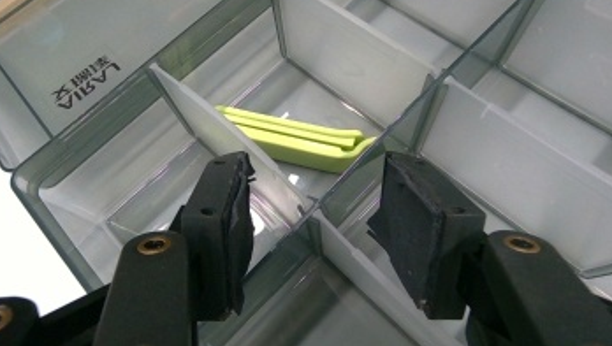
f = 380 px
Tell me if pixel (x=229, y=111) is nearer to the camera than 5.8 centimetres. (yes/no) no
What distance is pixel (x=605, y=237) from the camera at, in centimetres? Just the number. 9.8
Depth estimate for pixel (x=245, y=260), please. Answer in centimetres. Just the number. 8.1
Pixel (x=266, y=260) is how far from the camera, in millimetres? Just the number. 76
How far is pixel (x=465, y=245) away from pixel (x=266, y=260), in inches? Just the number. 1.5
